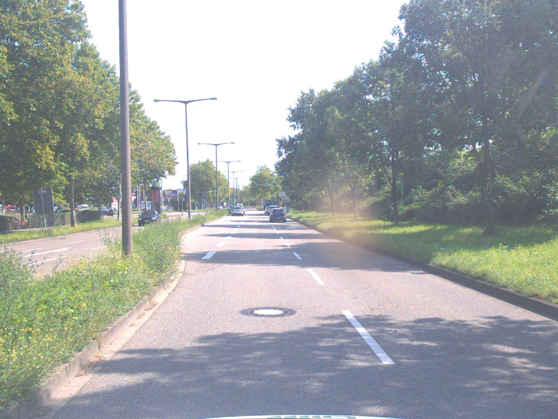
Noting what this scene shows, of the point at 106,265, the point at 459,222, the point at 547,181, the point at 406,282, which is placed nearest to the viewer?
the point at 106,265

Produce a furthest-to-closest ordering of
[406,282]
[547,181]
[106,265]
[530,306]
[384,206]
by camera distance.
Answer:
[384,206]
[547,181]
[406,282]
[106,265]
[530,306]

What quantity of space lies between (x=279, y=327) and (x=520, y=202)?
66.3ft

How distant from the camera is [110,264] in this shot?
9.83 metres

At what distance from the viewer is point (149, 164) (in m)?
62.4

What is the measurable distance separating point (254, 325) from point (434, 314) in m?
2.71

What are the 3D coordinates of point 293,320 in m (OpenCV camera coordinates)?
(0.19, 1.44, 7.70)

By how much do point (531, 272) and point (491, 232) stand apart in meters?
11.3

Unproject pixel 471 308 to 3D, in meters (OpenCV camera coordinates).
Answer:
(3.02, 1.48, 8.83)

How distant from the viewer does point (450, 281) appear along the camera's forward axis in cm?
1215

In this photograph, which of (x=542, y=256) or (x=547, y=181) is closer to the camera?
(x=542, y=256)

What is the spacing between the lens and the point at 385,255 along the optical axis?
18.9 meters

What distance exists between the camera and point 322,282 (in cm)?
1163

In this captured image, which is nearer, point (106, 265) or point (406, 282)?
point (106, 265)

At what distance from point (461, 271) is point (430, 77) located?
8635 mm

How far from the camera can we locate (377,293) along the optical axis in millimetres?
10286

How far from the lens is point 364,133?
37575mm

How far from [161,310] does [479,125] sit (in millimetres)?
13391

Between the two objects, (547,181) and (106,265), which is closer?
(106,265)

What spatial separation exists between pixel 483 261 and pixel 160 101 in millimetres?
38462

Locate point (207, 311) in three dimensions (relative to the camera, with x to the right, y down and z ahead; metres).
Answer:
(-1.06, 1.45, 8.36)

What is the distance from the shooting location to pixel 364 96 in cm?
3666

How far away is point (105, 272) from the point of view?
31.0ft
